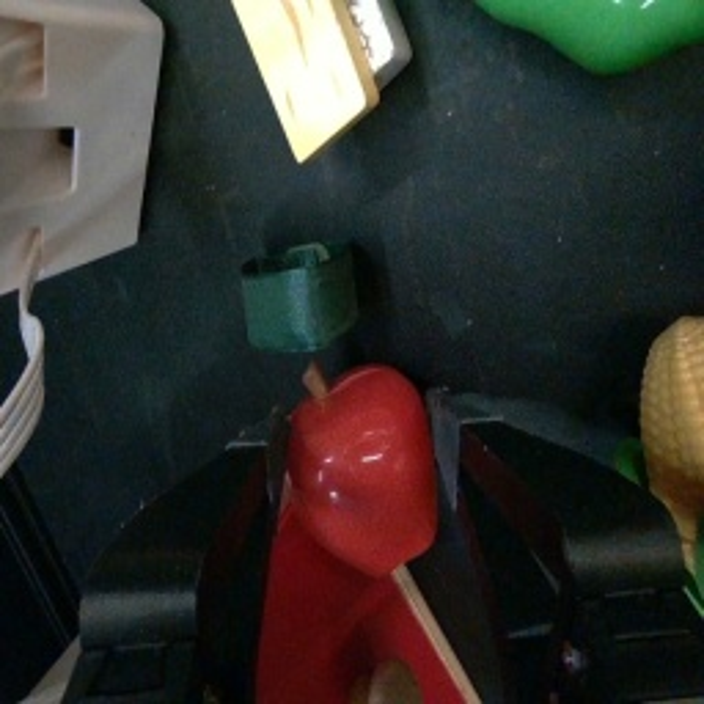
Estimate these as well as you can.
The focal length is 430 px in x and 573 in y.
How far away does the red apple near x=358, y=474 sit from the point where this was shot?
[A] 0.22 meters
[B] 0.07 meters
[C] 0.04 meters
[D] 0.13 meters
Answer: D
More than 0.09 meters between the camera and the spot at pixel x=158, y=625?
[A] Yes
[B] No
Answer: B
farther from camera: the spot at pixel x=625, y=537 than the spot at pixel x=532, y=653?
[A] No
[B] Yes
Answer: A
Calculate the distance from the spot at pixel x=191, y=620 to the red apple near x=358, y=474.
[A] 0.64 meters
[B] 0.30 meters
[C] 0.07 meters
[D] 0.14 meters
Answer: C
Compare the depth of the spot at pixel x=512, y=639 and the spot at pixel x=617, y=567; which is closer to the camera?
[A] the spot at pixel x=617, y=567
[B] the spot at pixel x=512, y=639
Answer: A
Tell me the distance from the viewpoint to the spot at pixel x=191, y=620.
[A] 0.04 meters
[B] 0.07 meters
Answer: B
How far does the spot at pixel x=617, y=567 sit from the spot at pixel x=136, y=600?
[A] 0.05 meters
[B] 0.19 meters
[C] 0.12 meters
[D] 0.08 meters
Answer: D
